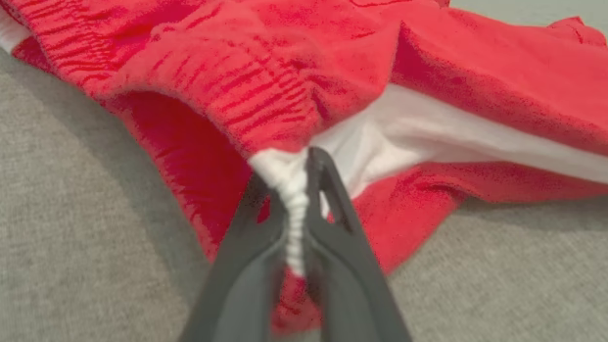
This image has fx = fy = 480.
camera distance the point at (507, 235) minus the point at (178, 309) - 4.5 centimetres
distance the point at (178, 309) to the point at (457, 294) - 8.2 centimetres
straight-line distance the point at (555, 212) to the point at (531, 295) - 4.5 centimetres
camera depth of the point at (531, 295) - 15.4 centimetres
